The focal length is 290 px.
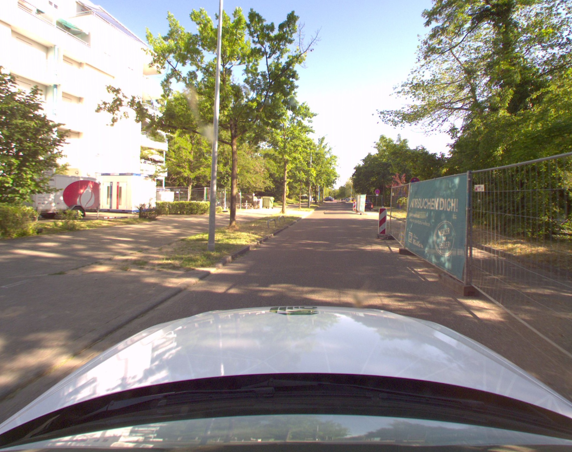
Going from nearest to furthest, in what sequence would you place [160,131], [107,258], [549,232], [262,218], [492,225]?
[107,258], [549,232], [492,225], [160,131], [262,218]

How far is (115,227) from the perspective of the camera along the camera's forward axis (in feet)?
38.7

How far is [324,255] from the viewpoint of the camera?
786 centimetres

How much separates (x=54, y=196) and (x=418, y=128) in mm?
18059

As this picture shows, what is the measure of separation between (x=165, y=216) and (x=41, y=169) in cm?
901

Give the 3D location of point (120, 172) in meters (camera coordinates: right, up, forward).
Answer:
(-14.82, 4.80, 25.98)

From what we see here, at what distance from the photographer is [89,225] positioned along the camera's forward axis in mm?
11988

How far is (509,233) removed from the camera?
10457 mm

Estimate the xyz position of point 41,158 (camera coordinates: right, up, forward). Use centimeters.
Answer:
(-847, 232, 1005)

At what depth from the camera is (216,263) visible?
6.95m

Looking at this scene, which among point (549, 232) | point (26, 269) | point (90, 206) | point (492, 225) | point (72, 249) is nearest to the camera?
point (26, 269)

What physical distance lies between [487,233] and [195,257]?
36.8 ft

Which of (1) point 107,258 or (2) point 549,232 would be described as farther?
(2) point 549,232

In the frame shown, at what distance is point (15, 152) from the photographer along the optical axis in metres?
9.87

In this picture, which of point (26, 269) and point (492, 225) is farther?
point (492, 225)

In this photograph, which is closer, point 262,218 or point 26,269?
point 26,269

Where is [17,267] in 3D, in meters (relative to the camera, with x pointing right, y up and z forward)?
(-5.13, -0.76, 5.74)

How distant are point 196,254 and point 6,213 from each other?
5680 millimetres

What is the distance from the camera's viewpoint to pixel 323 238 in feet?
37.7

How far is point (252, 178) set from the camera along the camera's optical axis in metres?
37.1

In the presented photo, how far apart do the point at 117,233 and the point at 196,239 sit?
3148 millimetres

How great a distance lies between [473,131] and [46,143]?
1582 cm

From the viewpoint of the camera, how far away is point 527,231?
10064 millimetres
